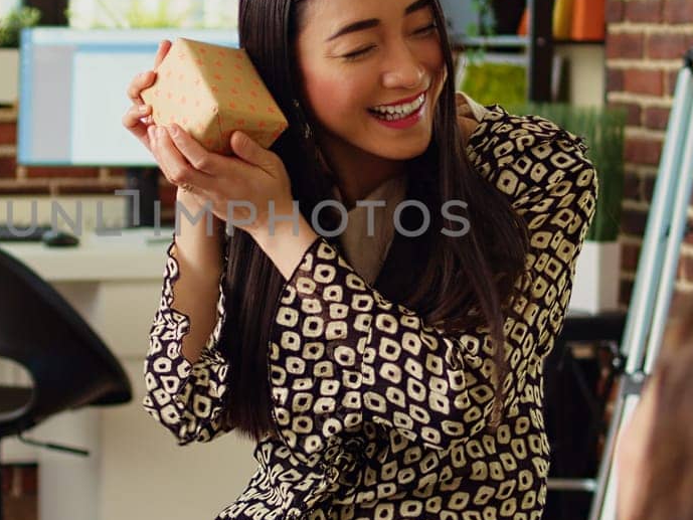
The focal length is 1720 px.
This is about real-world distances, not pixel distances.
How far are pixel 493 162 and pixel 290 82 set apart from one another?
0.21 meters

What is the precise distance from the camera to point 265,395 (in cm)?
157

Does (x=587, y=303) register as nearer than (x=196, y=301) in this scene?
No

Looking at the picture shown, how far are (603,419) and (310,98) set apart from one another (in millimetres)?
2473

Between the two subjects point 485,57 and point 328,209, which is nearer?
point 328,209

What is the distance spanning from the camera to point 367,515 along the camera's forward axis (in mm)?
1538

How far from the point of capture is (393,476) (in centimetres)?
153

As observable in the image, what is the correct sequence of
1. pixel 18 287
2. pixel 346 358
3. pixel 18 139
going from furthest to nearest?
pixel 18 139 → pixel 18 287 → pixel 346 358

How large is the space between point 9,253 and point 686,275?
1.38 meters

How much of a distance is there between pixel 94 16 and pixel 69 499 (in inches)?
48.2

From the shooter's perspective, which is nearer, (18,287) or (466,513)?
(466,513)

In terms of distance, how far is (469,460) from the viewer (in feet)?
5.01

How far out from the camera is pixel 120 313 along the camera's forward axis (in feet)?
11.8

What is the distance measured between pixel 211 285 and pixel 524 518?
1.15 ft

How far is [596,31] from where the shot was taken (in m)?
3.86

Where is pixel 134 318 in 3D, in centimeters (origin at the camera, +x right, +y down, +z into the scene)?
(-45, 12, 361)

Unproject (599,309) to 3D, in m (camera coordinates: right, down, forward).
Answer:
(0.53, 0.10, 3.69)

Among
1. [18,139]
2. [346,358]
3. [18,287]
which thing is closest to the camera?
[346,358]

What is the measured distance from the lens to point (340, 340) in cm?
152

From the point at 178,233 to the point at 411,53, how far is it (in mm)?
274

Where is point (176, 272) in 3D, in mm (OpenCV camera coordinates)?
(-158, 11, 1597)

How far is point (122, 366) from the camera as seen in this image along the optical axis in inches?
133

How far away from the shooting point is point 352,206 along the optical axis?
166 centimetres
